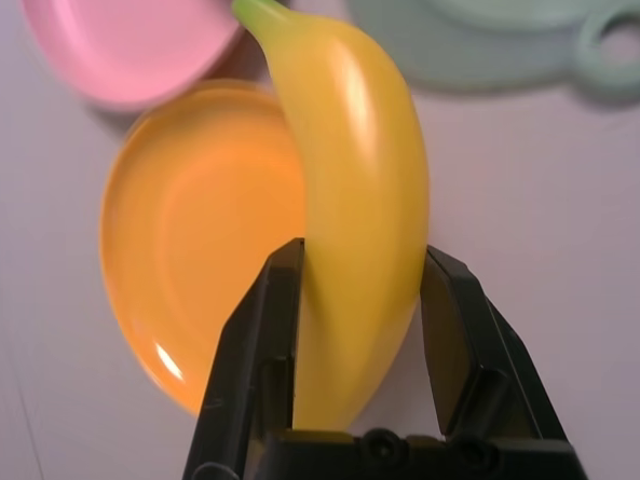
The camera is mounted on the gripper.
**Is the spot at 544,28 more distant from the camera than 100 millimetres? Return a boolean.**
true

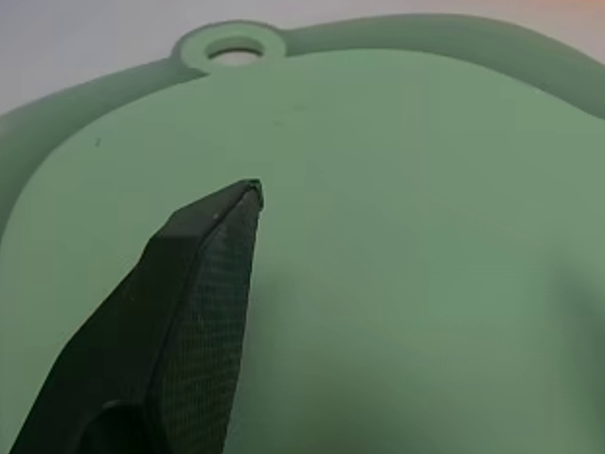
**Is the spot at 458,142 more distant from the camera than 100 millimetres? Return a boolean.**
true

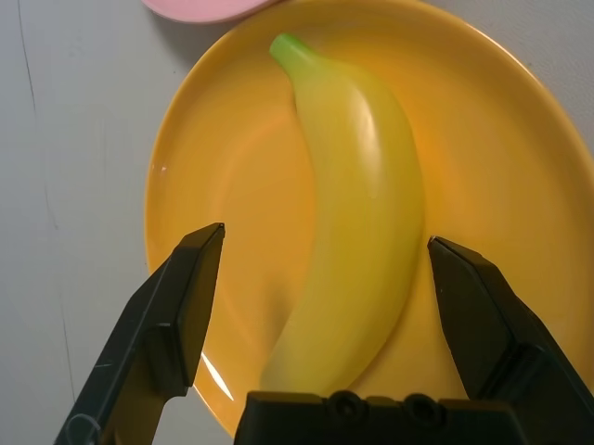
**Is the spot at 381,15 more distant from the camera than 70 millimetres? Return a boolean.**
true

